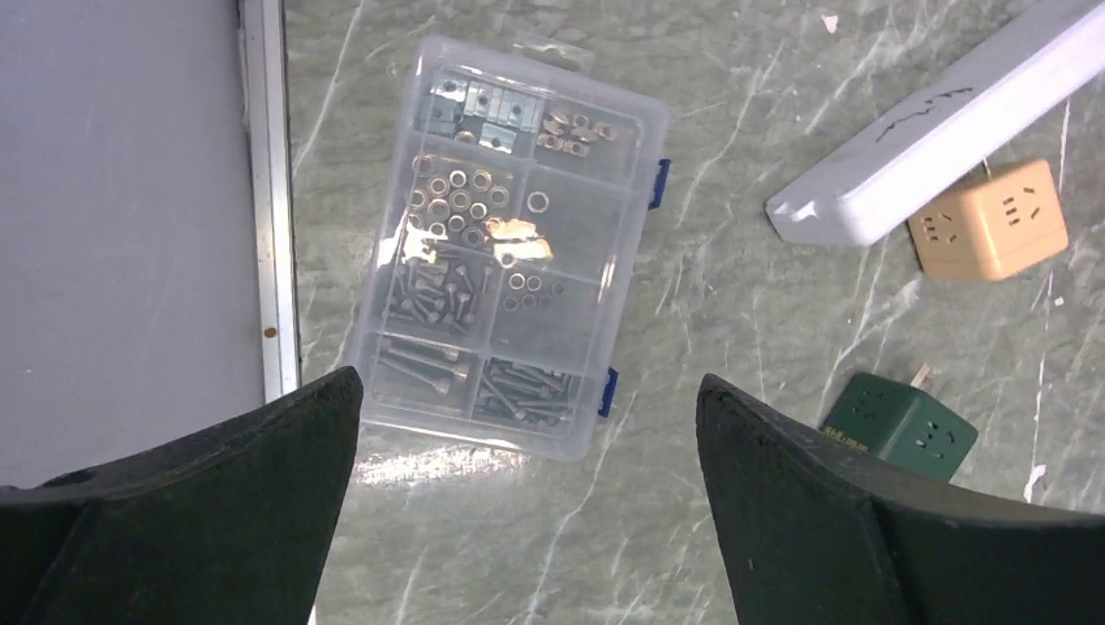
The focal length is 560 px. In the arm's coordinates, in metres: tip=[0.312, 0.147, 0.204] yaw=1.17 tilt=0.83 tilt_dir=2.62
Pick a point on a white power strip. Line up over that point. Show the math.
White power strip: pixel (861, 192)
Going straight down, the gripper lands at: (501, 330)
Offset right in the picture ≈ 0.178 m
Offset up in the picture ≈ 0.073 m
Picture right, in the arm's axes = (cos(yaw), sin(yaw)) = (cos(1.17), sin(1.17)) = (0.390, 0.921)
Picture up, in the arm's axes = (-sin(yaw), cos(yaw)) = (-0.921, 0.390)
Move = offset right * picture right + offset up * picture up = 0.178 * (0.390, 0.921) + 0.073 * (-0.921, 0.390) = (0.002, 0.192) m
Goal = tip + move = (0.312, 0.147) + (0.002, 0.192) = (0.314, 0.339) m
Distance to move = sqrt(0.002^2 + 0.192^2) = 0.192 m
Lined up to begin with (within 0.02 m)? 0.192 >= 0.02, so no
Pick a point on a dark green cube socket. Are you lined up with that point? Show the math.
Dark green cube socket: pixel (888, 419)
Going straight down, the gripper lands at: (501, 330)
Offset right in the picture ≈ 0.229 m
Offset up in the picture ≈ -0.053 m
Picture right, in the arm's axes = (cos(yaw), sin(yaw)) = (cos(1.17), sin(1.17)) = (0.390, 0.921)
Picture up, in the arm's axes = (-sin(yaw), cos(yaw)) = (-0.921, 0.390)
Move = offset right * picture right + offset up * picture up = 0.229 * (0.390, 0.921) + (-0.053) * (-0.921, 0.390) = (0.138, 0.190) m
Goal = tip + move = (0.312, 0.147) + (0.138, 0.190) = (0.450, 0.337) m
Distance to move = sqrt(0.138^2 + 0.190^2) = 0.235 m
Lined up (within 0.02 m)? 0.235 >= 0.02, so no
